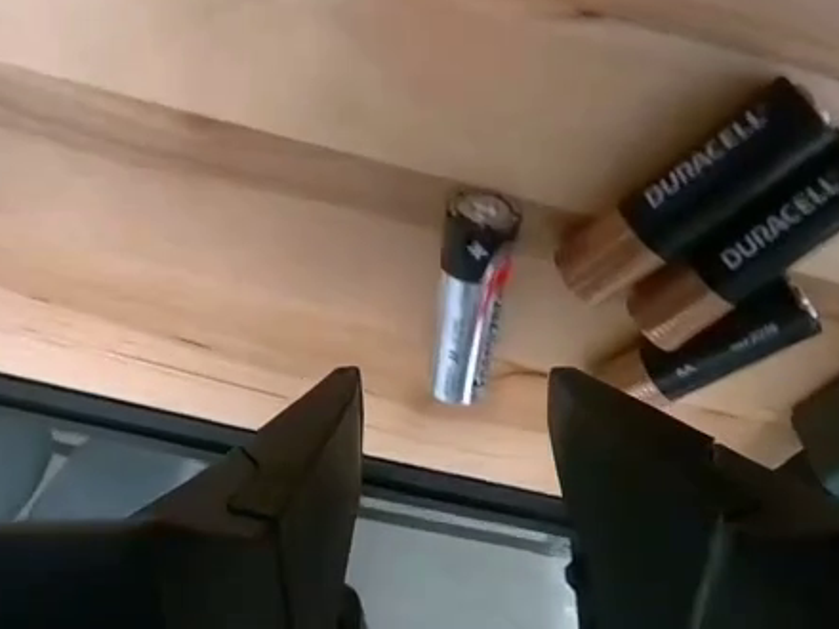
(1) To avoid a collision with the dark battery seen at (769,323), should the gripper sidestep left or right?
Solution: left
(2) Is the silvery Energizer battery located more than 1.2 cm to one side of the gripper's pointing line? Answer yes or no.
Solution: Yes.
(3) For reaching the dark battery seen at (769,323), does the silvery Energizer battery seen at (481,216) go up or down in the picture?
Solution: down
